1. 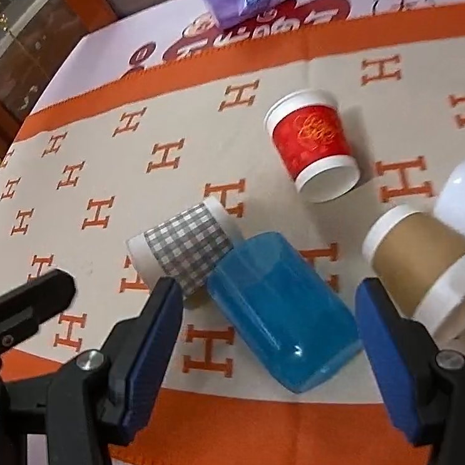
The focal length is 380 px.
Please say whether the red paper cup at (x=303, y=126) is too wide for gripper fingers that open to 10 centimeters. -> no
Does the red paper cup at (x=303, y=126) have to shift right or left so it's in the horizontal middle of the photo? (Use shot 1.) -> left
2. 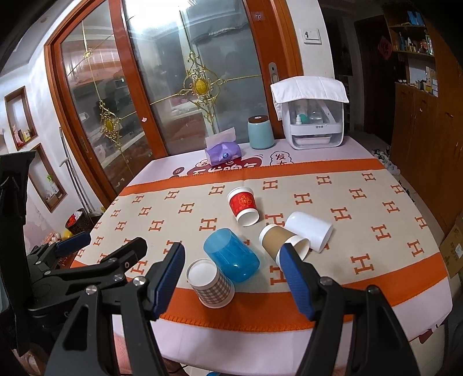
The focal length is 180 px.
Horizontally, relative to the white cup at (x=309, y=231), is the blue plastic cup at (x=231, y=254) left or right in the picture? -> left
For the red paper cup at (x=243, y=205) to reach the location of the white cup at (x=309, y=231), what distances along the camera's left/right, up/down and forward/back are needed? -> 12.2 centimeters right, 4.7 centimeters down, 9.4 centimeters back
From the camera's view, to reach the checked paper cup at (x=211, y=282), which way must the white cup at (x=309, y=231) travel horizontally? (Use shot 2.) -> left
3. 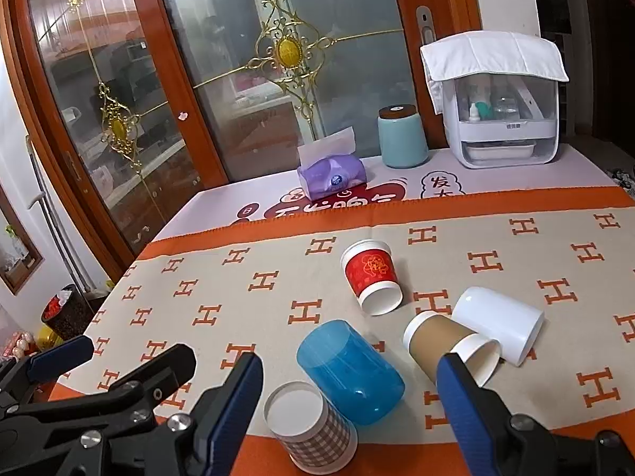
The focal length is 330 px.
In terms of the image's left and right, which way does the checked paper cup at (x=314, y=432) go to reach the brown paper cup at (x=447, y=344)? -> right
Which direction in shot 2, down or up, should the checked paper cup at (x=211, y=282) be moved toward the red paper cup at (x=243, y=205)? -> up
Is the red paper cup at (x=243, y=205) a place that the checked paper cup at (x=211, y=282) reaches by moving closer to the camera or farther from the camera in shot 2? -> farther
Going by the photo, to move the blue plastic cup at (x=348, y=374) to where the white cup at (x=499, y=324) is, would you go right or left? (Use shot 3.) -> right
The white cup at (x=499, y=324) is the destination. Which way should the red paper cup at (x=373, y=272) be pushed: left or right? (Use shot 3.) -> right
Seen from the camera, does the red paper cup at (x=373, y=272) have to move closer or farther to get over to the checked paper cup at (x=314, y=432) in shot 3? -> closer
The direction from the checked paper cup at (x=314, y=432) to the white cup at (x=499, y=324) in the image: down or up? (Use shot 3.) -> up
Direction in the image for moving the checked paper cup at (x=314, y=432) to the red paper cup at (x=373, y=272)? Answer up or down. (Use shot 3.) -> up
